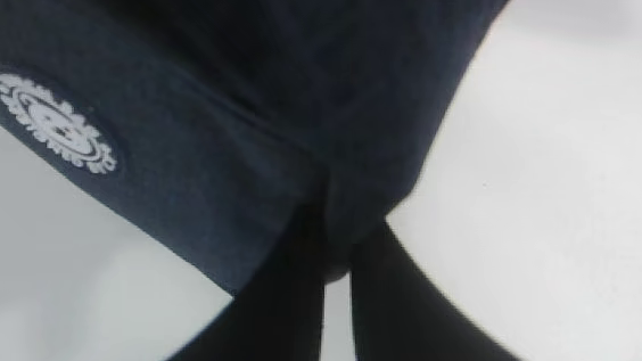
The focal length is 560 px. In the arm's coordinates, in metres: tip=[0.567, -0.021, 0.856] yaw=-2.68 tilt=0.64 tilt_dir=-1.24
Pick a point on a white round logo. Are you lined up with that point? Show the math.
White round logo: pixel (57, 124)
Going straight down, the gripper lands at: (312, 257)
Offset right in the image ≈ -0.070 m
Offset up in the image ≈ 0.033 m
Image right, in the arm's axes = (cos(yaw), sin(yaw)) = (cos(-2.68), sin(-2.68)) = (-0.895, -0.445)
Image up, in the arm's axes = (-sin(yaw), cos(yaw)) = (0.445, -0.895)
Move = offset right · image right + offset up · image up = -0.070 · (-0.895, -0.445) + 0.033 · (0.445, -0.895) = (0.077, 0.002) m
Goal = tip + move = (0.567, -0.021) + (0.077, 0.002) = (0.644, -0.019) m
Distance to move = √(0.077² + 0.002²) = 0.077 m
Lined up (within 0.02 m)? 0.077 ≥ 0.02, so no
